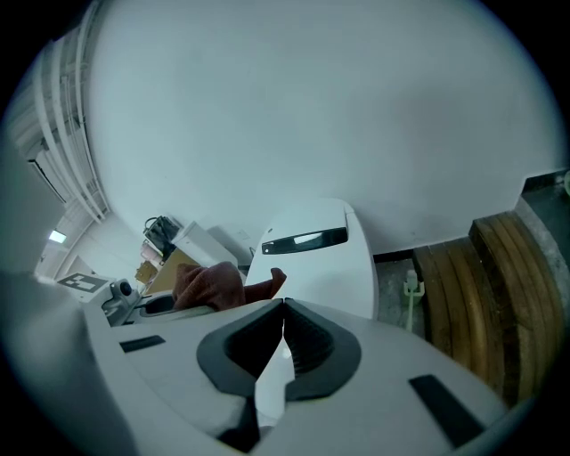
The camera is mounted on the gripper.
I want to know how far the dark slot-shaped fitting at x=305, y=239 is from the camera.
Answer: 38.4 cm
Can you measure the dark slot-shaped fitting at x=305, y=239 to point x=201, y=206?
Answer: 70.6 cm
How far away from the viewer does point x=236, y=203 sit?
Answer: 64.9 cm
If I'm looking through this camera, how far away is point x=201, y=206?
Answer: 74.4 cm
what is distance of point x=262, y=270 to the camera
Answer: 43.3 cm
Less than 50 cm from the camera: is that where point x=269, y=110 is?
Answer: Yes
